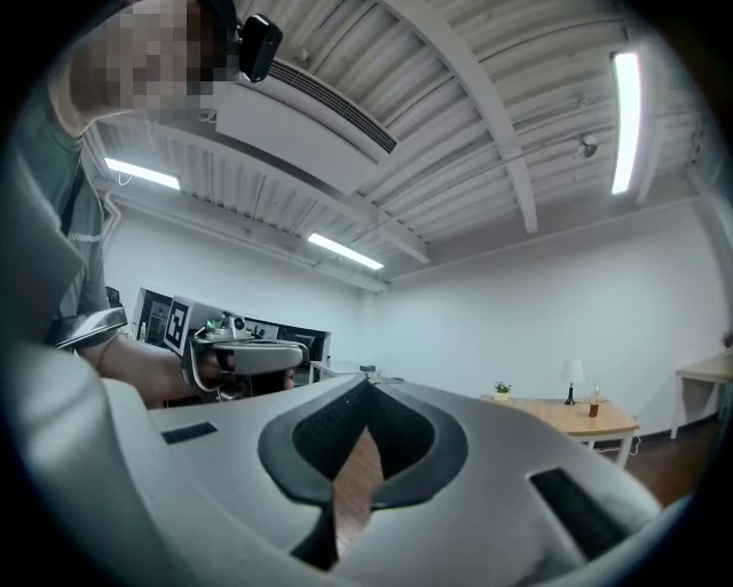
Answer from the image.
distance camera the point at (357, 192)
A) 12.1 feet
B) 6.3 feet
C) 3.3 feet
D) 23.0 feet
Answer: B
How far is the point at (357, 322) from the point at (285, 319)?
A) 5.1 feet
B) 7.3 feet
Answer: A
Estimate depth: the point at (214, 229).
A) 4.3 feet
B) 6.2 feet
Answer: B
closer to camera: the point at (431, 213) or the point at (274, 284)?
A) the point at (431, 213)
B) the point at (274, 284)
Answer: A
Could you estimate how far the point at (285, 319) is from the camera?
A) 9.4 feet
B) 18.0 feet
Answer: A
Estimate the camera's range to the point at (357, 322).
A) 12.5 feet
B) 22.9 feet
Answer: A
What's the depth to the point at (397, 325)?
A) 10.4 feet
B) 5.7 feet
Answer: A
